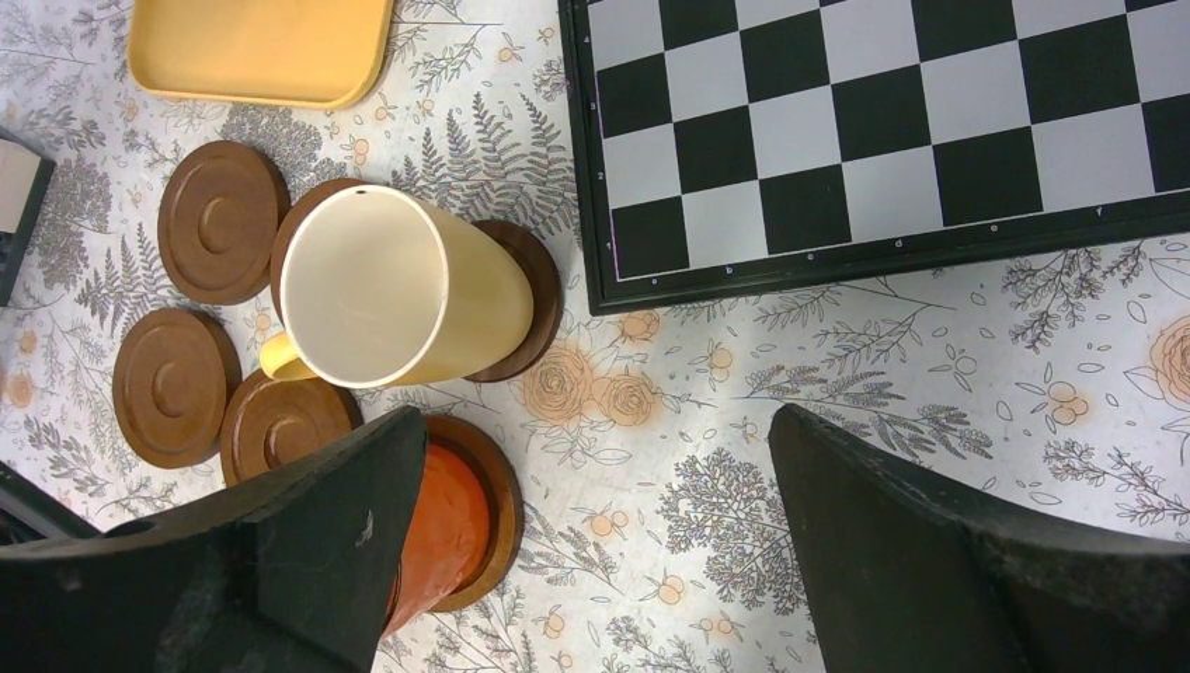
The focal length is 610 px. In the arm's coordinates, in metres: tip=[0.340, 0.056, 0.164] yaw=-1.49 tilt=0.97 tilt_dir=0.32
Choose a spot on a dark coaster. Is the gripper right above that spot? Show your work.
Dark coaster: pixel (225, 202)
Spot straight below the gripper: (709, 397)
Error right in the image ≈ -0.319 m
Error up in the image ≈ 0.130 m
Image right, in the arm's axes = (cos(yaw), sin(yaw)) = (cos(-1.49), sin(-1.49)) = (0.081, -0.997)
Image up, in the arm's axes = (-sin(yaw), cos(yaw)) = (0.997, 0.081)
Move = error right × image right + error up × image up = -0.319 × (0.081, -0.997) + 0.130 × (0.997, 0.081) = (0.104, 0.329) m
Goal = tip + move = (0.340, 0.056) + (0.104, 0.329) = (0.444, 0.385) m
Length of the move = √(0.104² + 0.329²) = 0.345 m
Lined up (within 0.02 m)? 0.345 ≥ 0.02, so no
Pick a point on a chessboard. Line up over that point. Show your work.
Chessboard: pixel (824, 140)
Spot straight below the gripper: (709, 397)
Error right in the image ≈ 0.057 m
Error up in the image ≈ 0.113 m
Image right, in the arm's axes = (cos(yaw), sin(yaw)) = (cos(-1.49), sin(-1.49)) = (0.081, -0.997)
Image up, in the arm's axes = (-sin(yaw), cos(yaw)) = (0.997, 0.081)
Move = error right × image right + error up × image up = 0.057 × (0.081, -0.997) + 0.113 × (0.997, 0.081) = (0.117, -0.048) m
Goal = tip + move = (0.340, 0.056) + (0.117, -0.048) = (0.457, 0.008) m
Length of the move = √(0.117² + (-0.048)²) = 0.126 m
Lined up to begin with (within 0.02 m)? 0.126 ≥ 0.02, so no
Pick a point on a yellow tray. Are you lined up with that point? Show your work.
Yellow tray: pixel (282, 52)
Spot straight below the gripper: (709, 397)
Error right in the image ≈ -0.273 m
Error up in the image ≈ 0.226 m
Image right, in the arm's axes = (cos(yaw), sin(yaw)) = (cos(-1.49), sin(-1.49)) = (0.081, -0.997)
Image up, in the arm's axes = (-sin(yaw), cos(yaw)) = (0.997, 0.081)
Move = error right × image right + error up × image up = -0.273 × (0.081, -0.997) + 0.226 × (0.997, 0.081) = (0.203, 0.290) m
Goal = tip + move = (0.340, 0.056) + (0.203, 0.290) = (0.543, 0.346) m
Length of the move = √(0.203² + 0.290²) = 0.354 m
Lined up (within 0.02 m)? 0.354 ≥ 0.02, so no
